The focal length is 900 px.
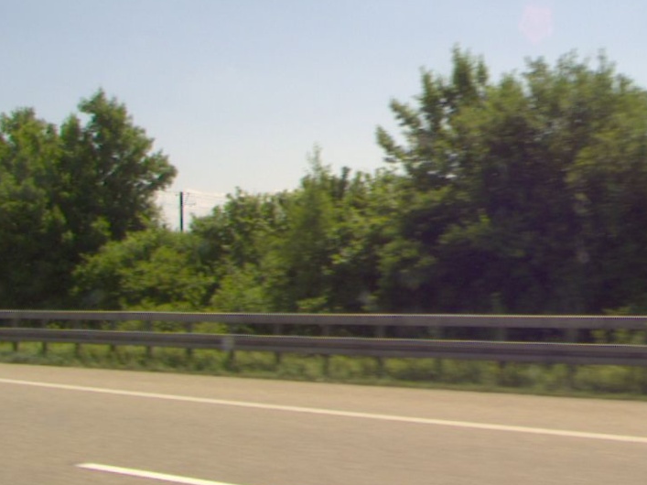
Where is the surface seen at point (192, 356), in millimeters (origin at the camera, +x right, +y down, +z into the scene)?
(-2702, 2364, 20116)

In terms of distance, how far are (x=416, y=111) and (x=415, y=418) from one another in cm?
1109

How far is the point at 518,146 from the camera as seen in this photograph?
19106 mm

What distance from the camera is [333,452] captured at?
9.00 metres

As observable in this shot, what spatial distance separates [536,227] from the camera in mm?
18116

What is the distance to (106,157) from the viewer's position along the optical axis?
31681 mm

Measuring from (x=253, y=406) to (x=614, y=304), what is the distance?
8.44 metres

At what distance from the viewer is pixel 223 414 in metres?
12.3

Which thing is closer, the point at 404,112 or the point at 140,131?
the point at 404,112

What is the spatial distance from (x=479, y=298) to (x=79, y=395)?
8.10 metres

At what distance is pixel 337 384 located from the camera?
16341mm

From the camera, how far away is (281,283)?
23475 millimetres

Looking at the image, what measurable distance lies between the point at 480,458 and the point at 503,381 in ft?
20.8

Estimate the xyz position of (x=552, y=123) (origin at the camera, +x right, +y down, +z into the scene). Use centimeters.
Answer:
(481, -245, 1852)

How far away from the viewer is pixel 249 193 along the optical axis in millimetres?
28204

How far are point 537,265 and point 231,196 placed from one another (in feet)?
42.3

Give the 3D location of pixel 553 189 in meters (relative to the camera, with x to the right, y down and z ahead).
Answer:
(4.72, -1.07, 18.12)

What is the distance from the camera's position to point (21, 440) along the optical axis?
1048cm

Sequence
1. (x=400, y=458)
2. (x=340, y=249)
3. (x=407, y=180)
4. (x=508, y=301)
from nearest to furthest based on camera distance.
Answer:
(x=400, y=458)
(x=508, y=301)
(x=340, y=249)
(x=407, y=180)

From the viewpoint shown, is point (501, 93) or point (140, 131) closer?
point (501, 93)

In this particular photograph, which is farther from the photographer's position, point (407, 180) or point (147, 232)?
point (147, 232)

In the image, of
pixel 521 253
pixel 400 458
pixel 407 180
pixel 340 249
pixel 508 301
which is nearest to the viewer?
pixel 400 458

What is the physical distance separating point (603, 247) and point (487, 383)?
483 centimetres
